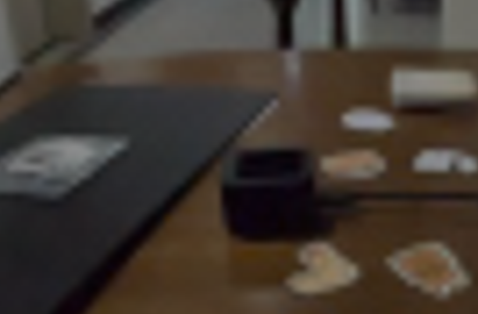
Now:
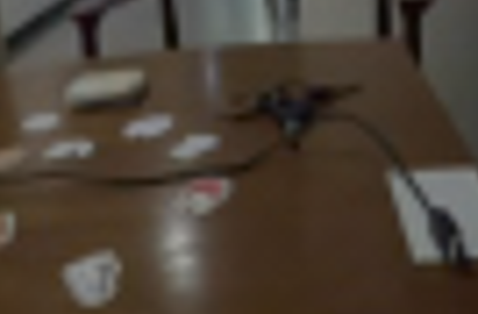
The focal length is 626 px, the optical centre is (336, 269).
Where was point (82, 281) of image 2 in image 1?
out of view
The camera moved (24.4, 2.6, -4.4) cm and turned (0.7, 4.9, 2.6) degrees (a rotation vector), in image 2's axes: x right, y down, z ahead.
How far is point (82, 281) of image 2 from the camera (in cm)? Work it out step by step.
In image 1: out of view, so can't triangulate
Depth ≈ 31.7 cm
